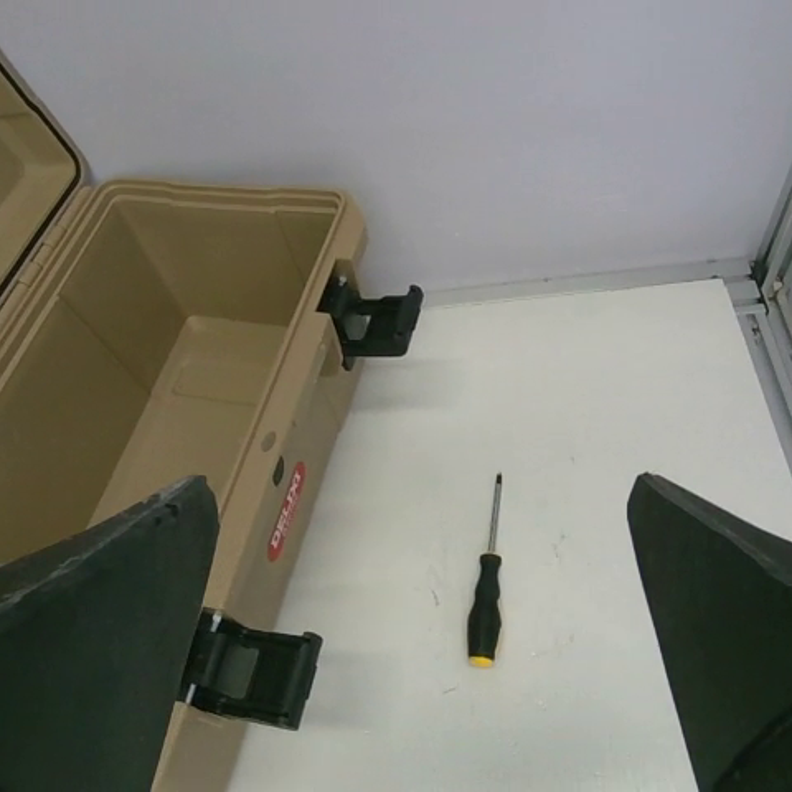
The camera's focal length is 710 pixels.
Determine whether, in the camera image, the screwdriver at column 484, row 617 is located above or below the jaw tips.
The screwdriver at column 484, row 617 appears below the jaw tips in the camera image.
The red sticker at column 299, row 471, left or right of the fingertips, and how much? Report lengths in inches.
Something like 3.9 inches to the left.
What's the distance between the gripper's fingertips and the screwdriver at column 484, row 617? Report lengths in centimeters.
Looks like 39.1 centimeters.
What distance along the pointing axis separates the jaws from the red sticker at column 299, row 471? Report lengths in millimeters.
225 millimeters in the pointing direction.
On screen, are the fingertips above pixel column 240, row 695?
Yes.
